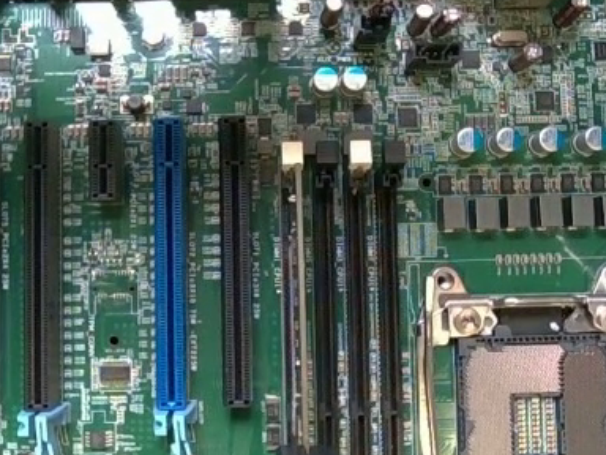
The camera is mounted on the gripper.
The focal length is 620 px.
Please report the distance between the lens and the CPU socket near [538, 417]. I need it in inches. 8.1 inches
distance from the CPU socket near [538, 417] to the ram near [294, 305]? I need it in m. 0.087 metres
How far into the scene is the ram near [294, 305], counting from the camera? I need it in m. 0.201 metres
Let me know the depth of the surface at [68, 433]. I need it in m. 0.194 metres
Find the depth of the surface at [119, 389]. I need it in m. 0.196 metres
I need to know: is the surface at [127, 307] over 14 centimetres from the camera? yes
